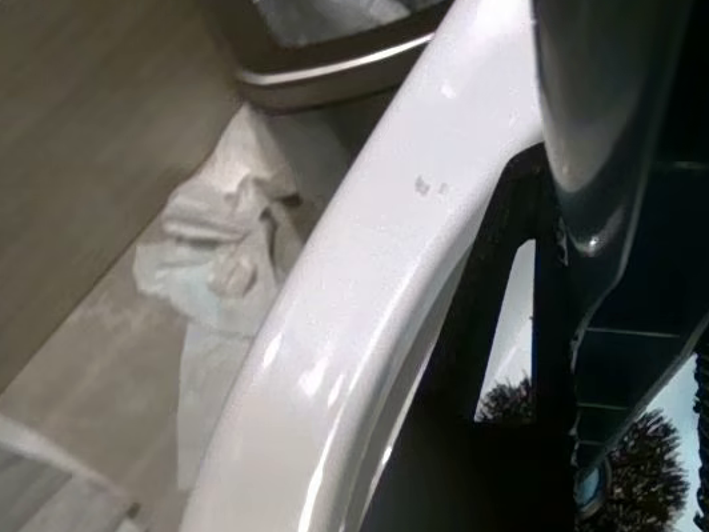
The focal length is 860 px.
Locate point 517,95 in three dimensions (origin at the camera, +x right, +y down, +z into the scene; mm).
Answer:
(59, -62, 304)

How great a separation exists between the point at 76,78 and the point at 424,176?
413 millimetres

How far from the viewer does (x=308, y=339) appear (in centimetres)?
28.6

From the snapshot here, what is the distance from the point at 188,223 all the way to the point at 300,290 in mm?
463

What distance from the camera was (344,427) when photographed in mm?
278

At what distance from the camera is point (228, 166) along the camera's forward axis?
74.3cm

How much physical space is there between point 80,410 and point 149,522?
0.111m

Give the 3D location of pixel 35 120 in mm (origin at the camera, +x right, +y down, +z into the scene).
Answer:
(-210, -100, 632)

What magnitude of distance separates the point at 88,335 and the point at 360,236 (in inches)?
21.67

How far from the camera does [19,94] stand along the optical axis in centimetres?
60.8

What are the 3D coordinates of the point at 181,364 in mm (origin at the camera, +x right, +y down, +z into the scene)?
(-136, 80, 760)

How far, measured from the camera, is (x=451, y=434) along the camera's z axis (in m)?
0.083

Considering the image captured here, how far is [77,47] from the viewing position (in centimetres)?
62.6

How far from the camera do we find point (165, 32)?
686 millimetres

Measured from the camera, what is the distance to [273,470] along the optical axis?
27.5cm

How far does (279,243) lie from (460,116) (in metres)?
0.444

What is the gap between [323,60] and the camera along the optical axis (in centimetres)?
47.1
